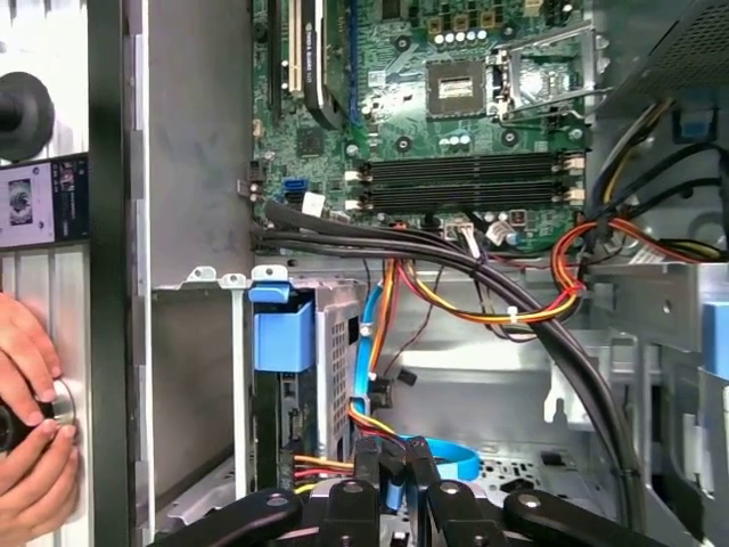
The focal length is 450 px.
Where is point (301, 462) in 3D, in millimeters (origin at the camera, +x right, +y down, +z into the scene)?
(-28, 81, 199)

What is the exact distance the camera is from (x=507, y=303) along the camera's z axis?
275 mm

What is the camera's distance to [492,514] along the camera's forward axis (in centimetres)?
10.8

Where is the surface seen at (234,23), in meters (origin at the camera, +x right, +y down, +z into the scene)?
(-0.098, -0.191, 0.334)

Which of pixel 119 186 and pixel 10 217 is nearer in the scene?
pixel 119 186

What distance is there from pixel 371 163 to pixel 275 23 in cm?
13.7

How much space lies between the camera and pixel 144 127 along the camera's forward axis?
8.06 inches

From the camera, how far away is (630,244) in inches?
11.05

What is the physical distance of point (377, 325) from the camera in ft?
0.920

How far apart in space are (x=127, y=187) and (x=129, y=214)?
0.49 inches

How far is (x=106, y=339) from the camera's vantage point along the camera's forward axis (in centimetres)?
20.2

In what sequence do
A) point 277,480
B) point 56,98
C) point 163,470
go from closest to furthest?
point 277,480 < point 163,470 < point 56,98

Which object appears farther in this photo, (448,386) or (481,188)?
(448,386)

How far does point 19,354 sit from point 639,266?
1.526 feet

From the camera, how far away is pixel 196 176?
287mm

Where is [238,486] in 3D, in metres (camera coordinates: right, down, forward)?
(-0.059, 0.097, 0.209)

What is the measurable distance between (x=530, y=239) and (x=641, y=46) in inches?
5.02

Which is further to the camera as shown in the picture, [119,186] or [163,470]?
[163,470]

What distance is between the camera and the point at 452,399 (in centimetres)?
34.1

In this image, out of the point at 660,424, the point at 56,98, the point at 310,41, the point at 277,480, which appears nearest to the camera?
the point at 277,480

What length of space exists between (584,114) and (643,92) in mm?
37

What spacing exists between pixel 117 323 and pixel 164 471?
3.59 inches

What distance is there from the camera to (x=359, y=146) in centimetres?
33.8
